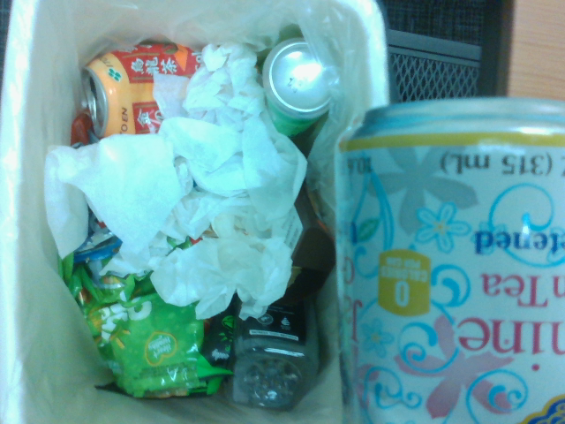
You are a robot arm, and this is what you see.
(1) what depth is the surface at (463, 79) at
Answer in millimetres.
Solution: Roughly 856 millimeters from the viewpoint.
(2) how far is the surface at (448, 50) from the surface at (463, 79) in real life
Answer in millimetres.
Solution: Just about 51 millimeters.
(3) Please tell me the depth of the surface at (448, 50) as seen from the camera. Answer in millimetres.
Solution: 849 millimeters or so.
